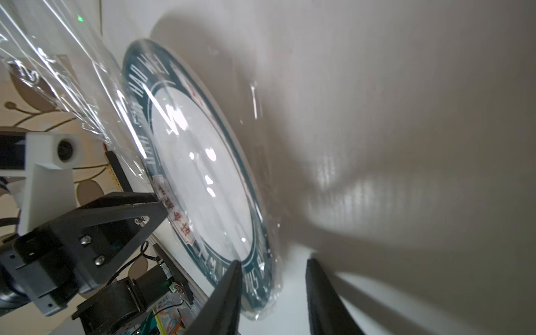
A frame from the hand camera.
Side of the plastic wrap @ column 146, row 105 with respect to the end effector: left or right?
My answer: left.
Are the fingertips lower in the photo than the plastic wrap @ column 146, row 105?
Yep.
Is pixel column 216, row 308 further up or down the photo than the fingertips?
Pixel column 216, row 308 is further down in the photo.
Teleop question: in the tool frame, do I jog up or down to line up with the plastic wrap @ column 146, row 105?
You'd move up.
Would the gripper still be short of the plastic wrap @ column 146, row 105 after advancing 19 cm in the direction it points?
nope
